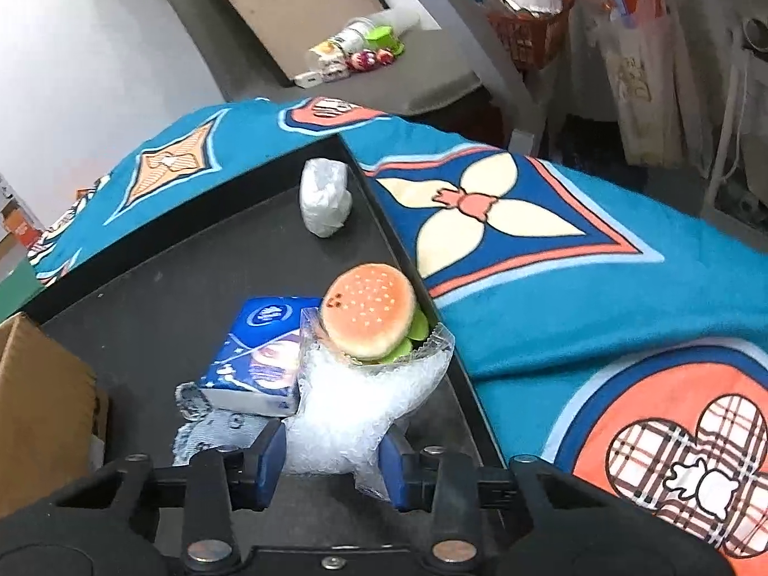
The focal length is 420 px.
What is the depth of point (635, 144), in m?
0.430
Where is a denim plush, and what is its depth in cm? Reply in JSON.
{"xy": [210, 426], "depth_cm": 20.7}
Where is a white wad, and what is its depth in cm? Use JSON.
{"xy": [325, 199], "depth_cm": 26.1}
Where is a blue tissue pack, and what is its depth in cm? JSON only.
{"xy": [260, 362], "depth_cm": 20.6}
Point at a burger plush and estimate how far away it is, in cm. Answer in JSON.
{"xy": [369, 311], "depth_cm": 20.4}
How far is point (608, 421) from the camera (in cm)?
16.4
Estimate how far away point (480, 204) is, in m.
0.264
